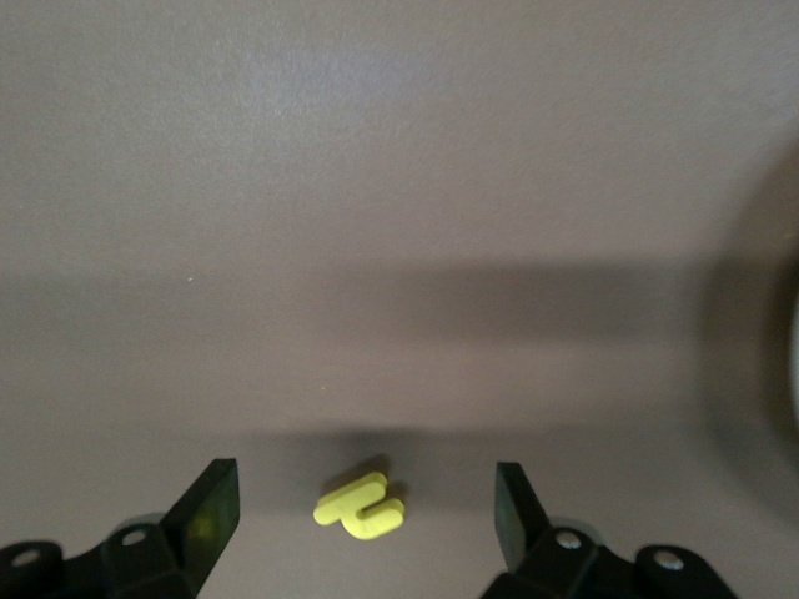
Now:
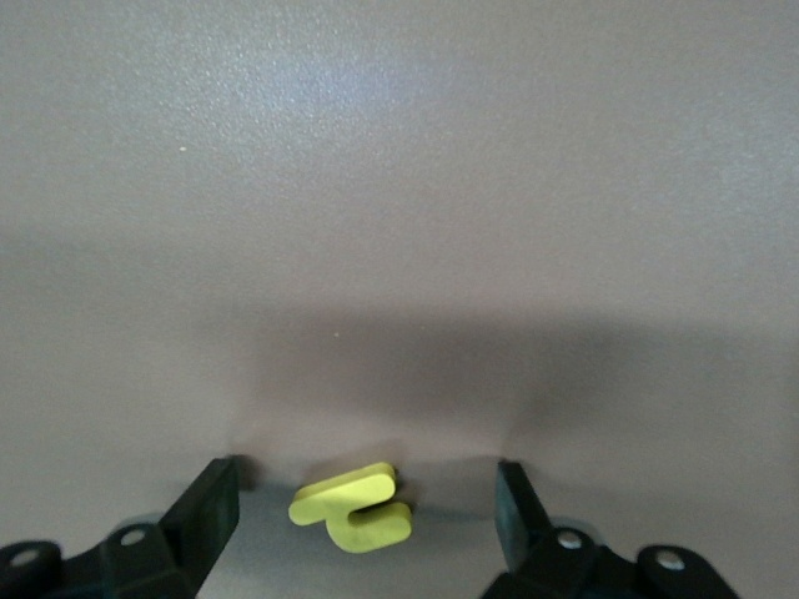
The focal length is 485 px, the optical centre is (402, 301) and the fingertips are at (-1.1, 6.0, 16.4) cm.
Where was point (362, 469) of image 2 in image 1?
[360, 479]
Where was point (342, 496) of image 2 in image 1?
[348, 500]
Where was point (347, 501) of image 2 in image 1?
[353, 503]
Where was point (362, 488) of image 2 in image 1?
[362, 494]
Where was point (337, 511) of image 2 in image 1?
[347, 511]
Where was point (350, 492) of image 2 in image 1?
[353, 497]
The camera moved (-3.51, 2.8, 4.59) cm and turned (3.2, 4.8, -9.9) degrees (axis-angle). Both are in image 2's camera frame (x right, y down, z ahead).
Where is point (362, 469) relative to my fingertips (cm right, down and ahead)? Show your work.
Same point in image 1: (360, 479)
Lens distortion: small
Without the rotation = (360, 479) rotated by (-3.2, -4.8, 9.9) degrees = (284, 499)
Shift in x = 284 - 362 = -78 px
Pixels from centre = 284 - 402 = -118 px
Depth = (focal length × move right - pixels from centre × move ahead) / shift = (485 × (-3.51) - (-118) × 4.59) / (-78) = (-1702.35 - (-541.62)) / (-78) = -1160.73 / (-78) = 14.9 cm
Right of the camera = (x - centre x) × depth / focal length = (362 - 402) × 14.9 / 485 = -1.2 cm
Down from the camera = (y - centre y) × depth / focal length = (469 - 301) × 14.9 / 485 = 5.2 cm
Offset = (right, down, depth) - fingertips = (-1.2, 5.2, 14.9) - (-1.1, 6.0, 16.4) = (-0.1, -0.8, -1.5) cm
Would closing now pinch that exact spot? yes
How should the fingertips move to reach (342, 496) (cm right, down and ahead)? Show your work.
Same point in image 1: (348, 500)
Lens distortion: small
Without the rotation = (348, 500) rotated by (-3.2, -4.8, 9.9) degrees = (267, 519)
Shift in x = 267 - 342 = -75 px
Pixels from centre = 267 - 402 = -135 px
Depth = (focal length × move right - pixels from centre × move ahead) / shift = (485 × (-3.51) - (-135) × 4.59) / (-75) = (-1702.35 - (-619.65)) / (-75) = -1082.7 / (-75) = 14.4 cm
Right of the camera = (x - centre x) × depth / focal length = (342 - 402) × 14.4 / 485 = -1.8 cm
Down from the camera = (y - centre y) × depth / focal length = (496 - 301) × 14.4 / 485 = 5.8 cm
Offset = (right, down, depth) - fingertips = (-1.8, 5.8, 14.4) - (-1.1, 6.0, 16.4) = (-0.7, -0.2, -2.0) cm
Would closing now pinch that exact spot? yes
